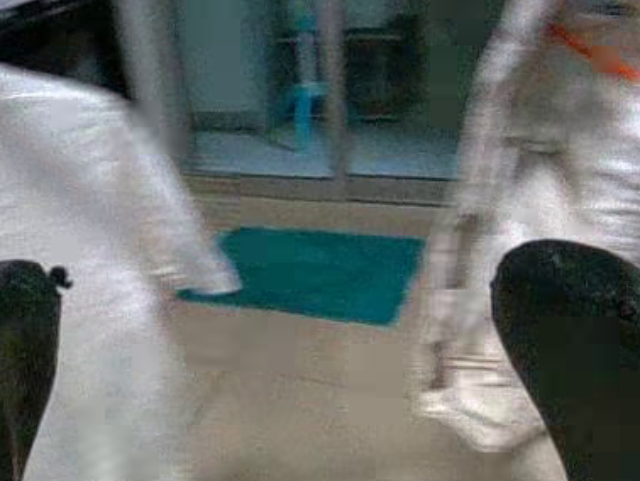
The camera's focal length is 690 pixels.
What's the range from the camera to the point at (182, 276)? 47.9 cm
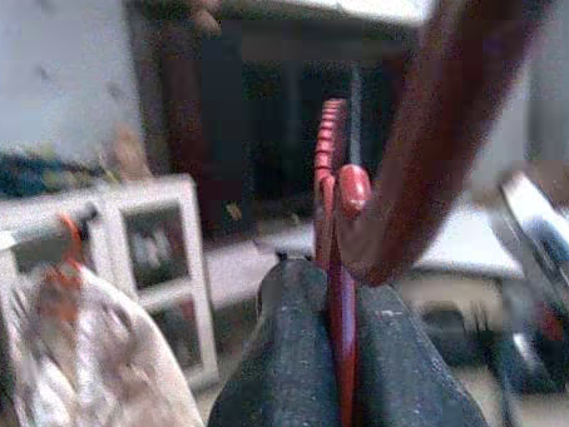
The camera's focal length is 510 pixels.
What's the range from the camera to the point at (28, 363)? 80.6 cm
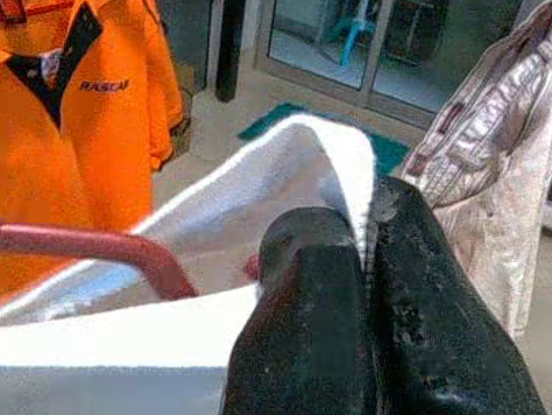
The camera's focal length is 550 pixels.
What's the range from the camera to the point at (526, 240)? 58.8 cm
